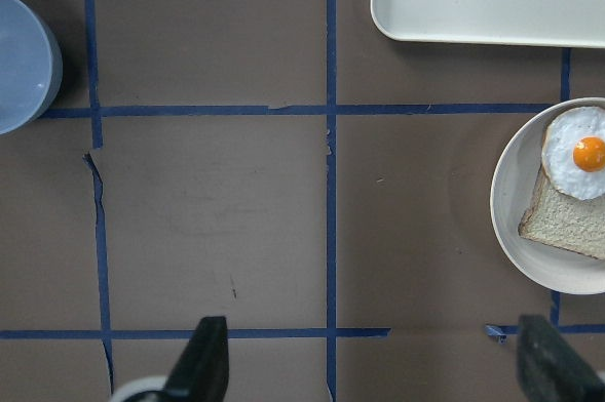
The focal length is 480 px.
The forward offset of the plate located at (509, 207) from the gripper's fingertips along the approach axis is 0.329 m.
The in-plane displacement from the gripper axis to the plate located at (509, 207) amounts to 0.168 m to the right and 0.031 m down.
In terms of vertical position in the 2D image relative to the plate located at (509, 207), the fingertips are further down.
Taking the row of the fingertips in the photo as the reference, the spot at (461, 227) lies above it.
